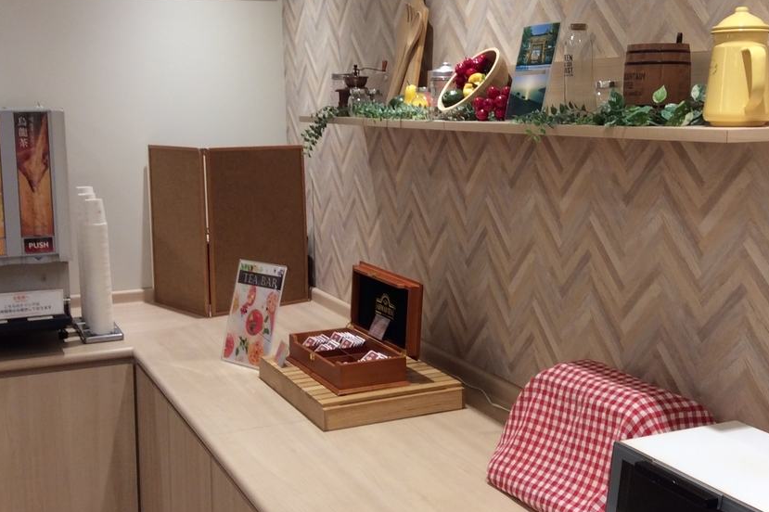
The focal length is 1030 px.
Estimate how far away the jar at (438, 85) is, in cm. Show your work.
Edge pixels: (453, 67), (431, 100)
Physical size ≈ 10.5 cm
Size in the image = sqrt((453 - 431)^2 + (100 - 67)^2) = 40 px
Distance = focal length * physical size / size in the image = 1030 * 10.5 / 40 = 270.4 cm
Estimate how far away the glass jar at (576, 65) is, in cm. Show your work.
Edge pixels: (578, 23), (579, 107)
Physical size ≈ 18.0 cm
Size in the image = sqrt((579 - 578)^2 + (107 - 23)^2) = 84 px
Distance = focal length * physical size / size in the image = 1030 * 18.0 / 84 = 220.7 cm
